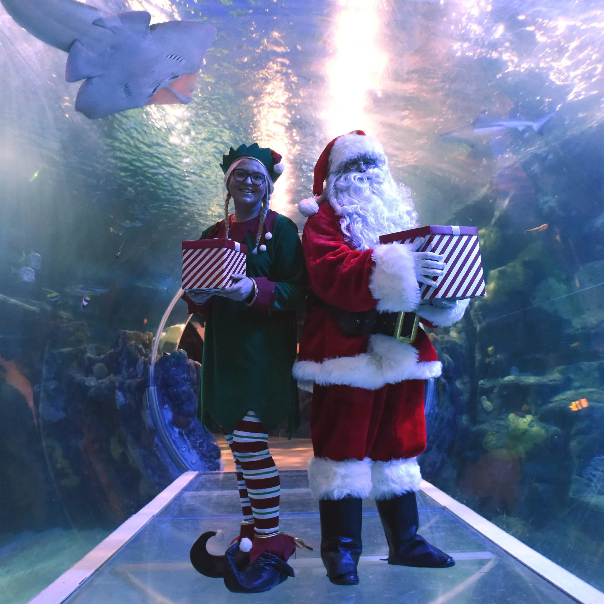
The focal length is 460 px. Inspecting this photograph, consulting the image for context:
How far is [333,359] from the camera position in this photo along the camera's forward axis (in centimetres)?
170

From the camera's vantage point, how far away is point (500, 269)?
279cm

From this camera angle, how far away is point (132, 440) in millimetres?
3320

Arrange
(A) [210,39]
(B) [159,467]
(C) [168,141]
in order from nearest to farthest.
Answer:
(A) [210,39] → (C) [168,141] → (B) [159,467]

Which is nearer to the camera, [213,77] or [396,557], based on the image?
[396,557]

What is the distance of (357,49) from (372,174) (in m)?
0.78

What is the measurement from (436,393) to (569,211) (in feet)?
5.45

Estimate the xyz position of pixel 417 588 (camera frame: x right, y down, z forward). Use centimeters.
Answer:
(41, 103, 165)

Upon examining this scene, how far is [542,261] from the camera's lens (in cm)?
252

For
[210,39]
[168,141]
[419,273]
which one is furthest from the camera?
[168,141]

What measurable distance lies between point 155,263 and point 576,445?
2.84 m

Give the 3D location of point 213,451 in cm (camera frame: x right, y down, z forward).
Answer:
(-78, 131, 406)

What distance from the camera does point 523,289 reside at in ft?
8.66

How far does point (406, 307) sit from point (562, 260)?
1.35 m

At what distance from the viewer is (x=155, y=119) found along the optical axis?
239cm

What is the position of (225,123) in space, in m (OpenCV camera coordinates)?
(-0.42, -0.99, 2.57)

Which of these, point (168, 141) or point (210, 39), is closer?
point (210, 39)

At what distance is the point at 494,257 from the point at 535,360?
2.21 ft

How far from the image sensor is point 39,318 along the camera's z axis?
2123mm

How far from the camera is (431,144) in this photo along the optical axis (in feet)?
8.96

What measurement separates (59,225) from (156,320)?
5.56 feet

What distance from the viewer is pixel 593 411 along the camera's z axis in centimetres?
216

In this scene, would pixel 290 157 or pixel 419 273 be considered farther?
pixel 290 157
